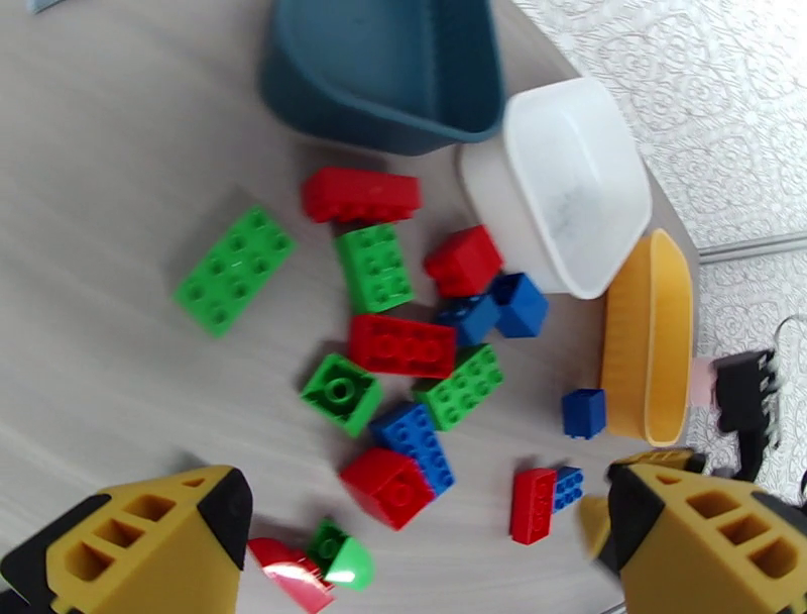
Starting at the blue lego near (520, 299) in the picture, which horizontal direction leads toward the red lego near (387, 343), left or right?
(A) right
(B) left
(B) left

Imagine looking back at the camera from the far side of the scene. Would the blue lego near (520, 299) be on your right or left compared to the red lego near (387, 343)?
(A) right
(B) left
(B) left

